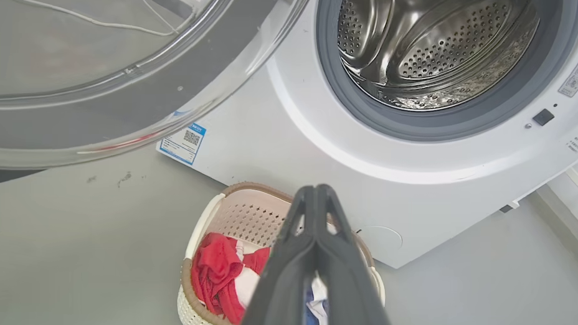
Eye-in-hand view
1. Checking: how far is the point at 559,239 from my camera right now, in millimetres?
Roughly 1319 mm.
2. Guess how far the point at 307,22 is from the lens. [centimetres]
Depth: 43.2 cm.
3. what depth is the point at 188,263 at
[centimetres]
39.2 cm from the camera.
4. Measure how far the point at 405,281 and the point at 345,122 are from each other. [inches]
It's about 19.0 in.
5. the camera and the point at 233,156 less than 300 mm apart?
no
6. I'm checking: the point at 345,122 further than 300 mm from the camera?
yes
